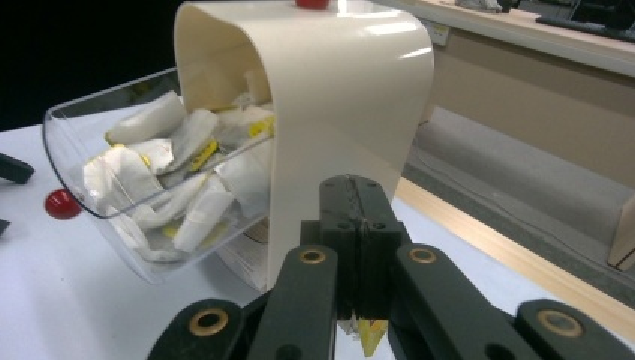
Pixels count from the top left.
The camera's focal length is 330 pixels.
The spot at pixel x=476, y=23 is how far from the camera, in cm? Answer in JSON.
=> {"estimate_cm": 124.6}
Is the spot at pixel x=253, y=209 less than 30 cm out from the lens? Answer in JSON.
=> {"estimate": true}
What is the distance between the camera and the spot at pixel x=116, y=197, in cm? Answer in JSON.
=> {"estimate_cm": 19.6}
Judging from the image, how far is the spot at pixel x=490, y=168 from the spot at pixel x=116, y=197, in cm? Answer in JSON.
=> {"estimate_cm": 189.2}
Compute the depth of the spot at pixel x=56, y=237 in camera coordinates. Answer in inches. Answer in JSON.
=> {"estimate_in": 11.9}
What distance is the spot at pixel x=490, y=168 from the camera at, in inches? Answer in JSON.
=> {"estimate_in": 69.3}
